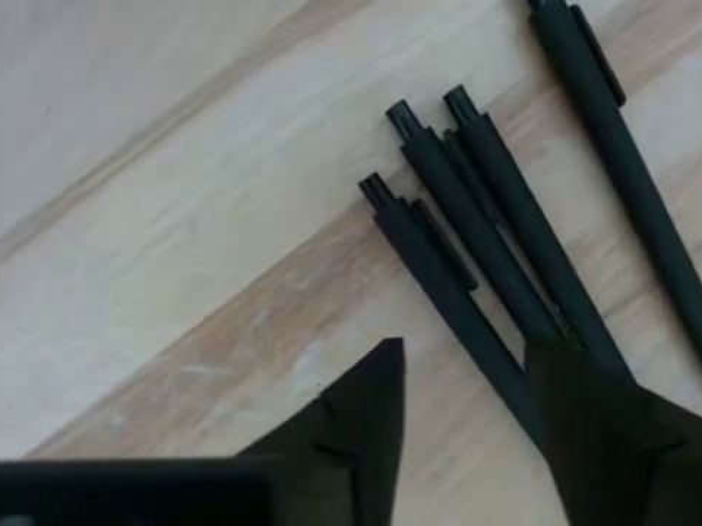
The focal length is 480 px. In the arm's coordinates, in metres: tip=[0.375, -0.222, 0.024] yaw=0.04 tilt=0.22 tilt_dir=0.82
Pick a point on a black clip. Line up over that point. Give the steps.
Black clip: pixel (581, 21)
Going straight down, the gripper lands at: (440, 319)
Gap right in the image ≈ 0.037 m
Gap up in the image ≈ 0.080 m
Image right, in the arm's axes = (cos(yaw), sin(yaw)) = (cos(0.04), sin(0.04)) = (0.999, 0.040)
Image up, in the arm's axes = (-sin(yaw), cos(yaw)) = (-0.040, 0.999)
Move = gap right × image right + gap up × image up = 0.037 × (0.999, 0.040) + 0.080 × (-0.040, 0.999) = (0.034, 0.081) m
Target = tip + move = (0.375, -0.222) + (0.034, 0.081) = (0.409, -0.141) m
Distance to move = √(0.034² + 0.081²) = 0.088 m
Lined up already (within 0.02 m)? 0.088 ≥ 0.02, so no
